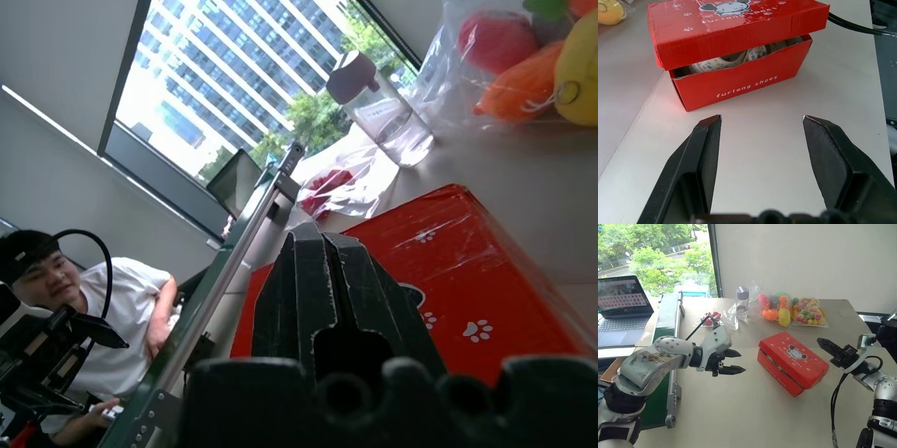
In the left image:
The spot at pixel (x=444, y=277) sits 19 cm from the camera.
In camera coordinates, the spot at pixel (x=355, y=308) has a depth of 7 cm.
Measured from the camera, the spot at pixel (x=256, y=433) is 5 cm away.
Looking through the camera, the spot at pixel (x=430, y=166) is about 46 cm away.
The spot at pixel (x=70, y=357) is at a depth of 30 cm.
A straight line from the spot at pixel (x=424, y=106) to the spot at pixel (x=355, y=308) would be 50 cm long.
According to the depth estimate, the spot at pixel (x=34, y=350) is 28 cm from the camera.
